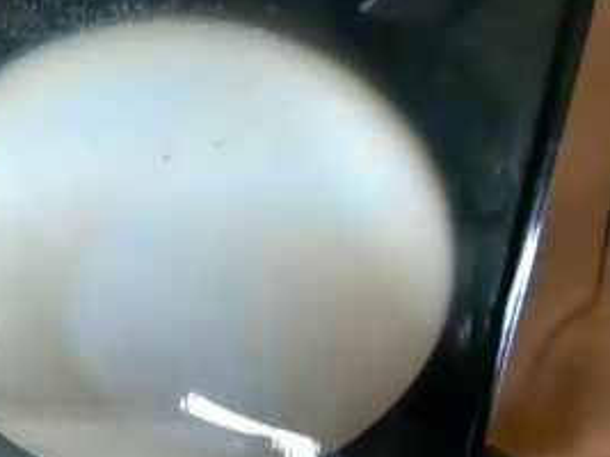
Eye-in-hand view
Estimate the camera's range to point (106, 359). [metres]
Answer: 0.079 metres.
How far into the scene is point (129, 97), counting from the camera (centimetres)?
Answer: 6.8 centimetres.
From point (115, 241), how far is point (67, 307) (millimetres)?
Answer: 9 millimetres.
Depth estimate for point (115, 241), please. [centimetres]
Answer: 7.3 centimetres.
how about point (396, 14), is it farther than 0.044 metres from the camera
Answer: Yes.
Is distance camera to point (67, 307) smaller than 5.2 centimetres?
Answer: No.
